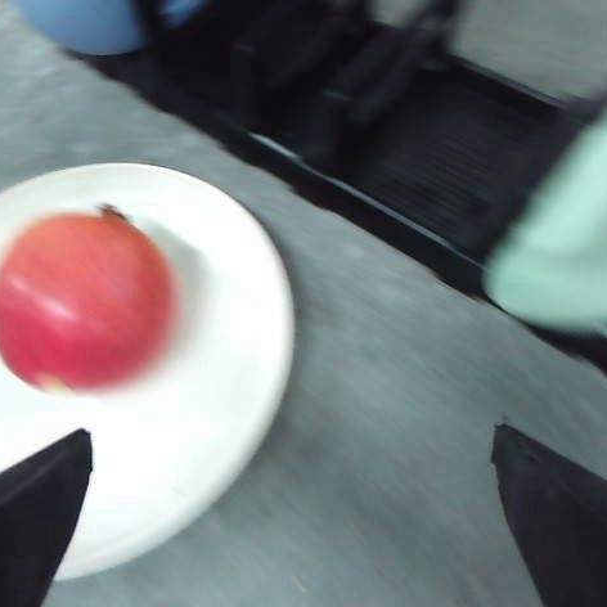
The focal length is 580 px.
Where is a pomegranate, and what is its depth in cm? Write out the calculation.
Location: (82, 296)
Edge pixels: (64, 213), (96, 386)
Size in the image = sqrt((96 - 64)^2 + (386 - 213)^2) = 176 px
Physical size: about 7.0 cm
Distance from the camera = focal length * physical size / size in the image = 580 * 7.0 / 176 = 23.1 cm
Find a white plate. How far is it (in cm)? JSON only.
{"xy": [176, 434], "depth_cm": 26.5}
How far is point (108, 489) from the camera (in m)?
0.26
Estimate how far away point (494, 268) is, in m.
0.25
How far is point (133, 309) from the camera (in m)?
0.23
